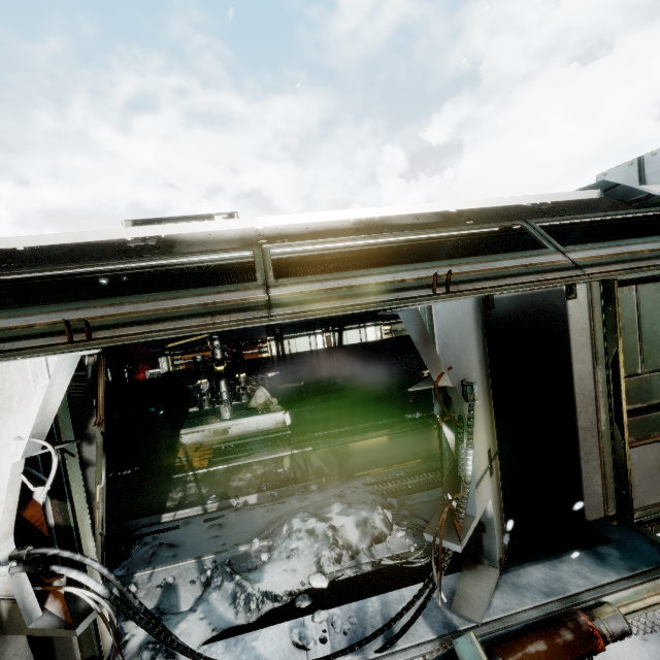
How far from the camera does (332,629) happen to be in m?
2.88

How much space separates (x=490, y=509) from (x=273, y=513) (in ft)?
11.5

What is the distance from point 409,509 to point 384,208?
502 centimetres

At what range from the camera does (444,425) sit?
283cm

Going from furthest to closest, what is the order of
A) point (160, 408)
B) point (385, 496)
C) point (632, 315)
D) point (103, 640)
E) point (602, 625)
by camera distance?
point (160, 408) > point (385, 496) > point (632, 315) > point (103, 640) > point (602, 625)

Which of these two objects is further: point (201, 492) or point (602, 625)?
point (201, 492)

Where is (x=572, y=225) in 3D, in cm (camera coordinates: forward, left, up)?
(548, -403, 174)

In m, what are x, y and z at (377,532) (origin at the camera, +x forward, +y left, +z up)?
(3.86, -0.56, -2.37)

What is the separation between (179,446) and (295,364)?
4.26 m

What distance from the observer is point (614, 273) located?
3.81 meters

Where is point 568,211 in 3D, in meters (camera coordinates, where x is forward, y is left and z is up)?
(6.23, -4.51, 2.23)

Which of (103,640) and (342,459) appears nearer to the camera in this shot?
(103,640)

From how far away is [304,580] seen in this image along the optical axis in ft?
11.3

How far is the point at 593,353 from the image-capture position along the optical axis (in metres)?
3.64

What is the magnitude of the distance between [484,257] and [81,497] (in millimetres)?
4739

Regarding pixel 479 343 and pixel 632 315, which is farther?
pixel 632 315

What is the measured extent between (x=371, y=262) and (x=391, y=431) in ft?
14.1

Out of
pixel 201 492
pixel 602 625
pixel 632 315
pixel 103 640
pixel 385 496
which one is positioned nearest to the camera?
pixel 602 625

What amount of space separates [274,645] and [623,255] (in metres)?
5.59

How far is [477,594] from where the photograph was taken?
115 inches

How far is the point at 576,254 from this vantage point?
4.05 meters

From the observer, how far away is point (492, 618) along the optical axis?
9.18 ft

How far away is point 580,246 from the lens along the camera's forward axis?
416 centimetres
